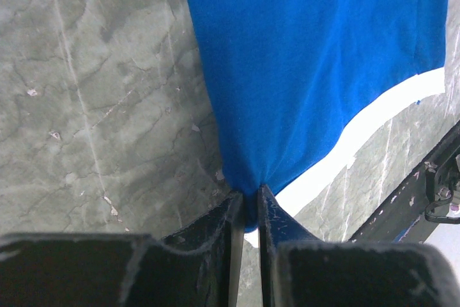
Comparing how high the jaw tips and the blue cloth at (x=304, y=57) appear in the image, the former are lower.
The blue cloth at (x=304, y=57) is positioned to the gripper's right.
